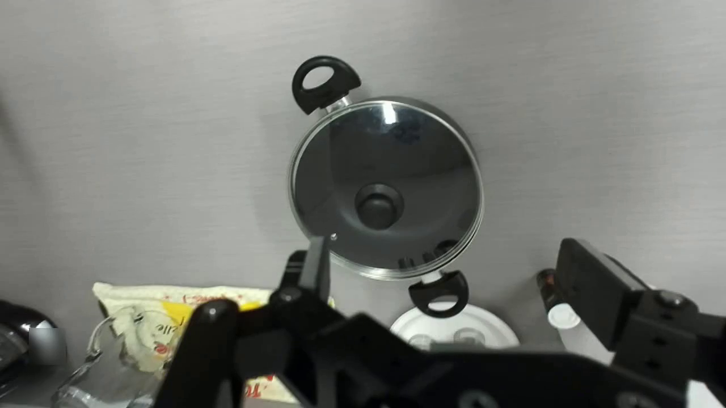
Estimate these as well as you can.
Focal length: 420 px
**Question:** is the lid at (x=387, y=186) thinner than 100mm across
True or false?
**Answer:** False.

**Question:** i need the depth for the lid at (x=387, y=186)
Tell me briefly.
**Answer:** 496mm or so.

